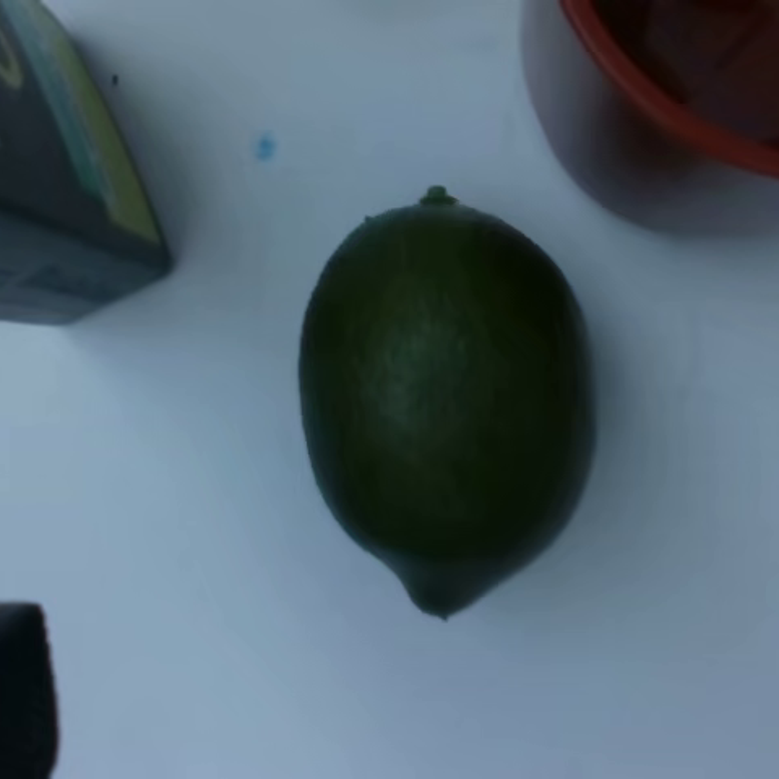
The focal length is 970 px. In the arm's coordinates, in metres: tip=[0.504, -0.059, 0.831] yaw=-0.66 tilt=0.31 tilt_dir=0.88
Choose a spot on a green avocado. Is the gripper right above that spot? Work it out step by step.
Green avocado: at (443, 400)
Where the gripper would land: (415, 538)
Error right in the picture ≈ 0.005 m
Error up in the picture ≈ 0.026 m
Picture right, in the arm's axes = (cos(yaw), sin(yaw)) = (cos(-0.66), sin(-0.66)) = (0.790, -0.613)
Picture up, in the arm's axes = (-sin(yaw), cos(yaw)) = (0.613, 0.790)
Move = error right × picture right + error up × picture up = 0.005 × (0.790, -0.613) + 0.026 × (0.613, 0.790) = (0.020, 0.017) m
New position = tip + move = (0.504, -0.059) + (0.020, 0.017) = (0.524, -0.042) m
Distance to move = √(0.020² + 0.017²) = 0.026 m
Lined up (within 0.02 m)? 0.026 ≥ 0.02, so no
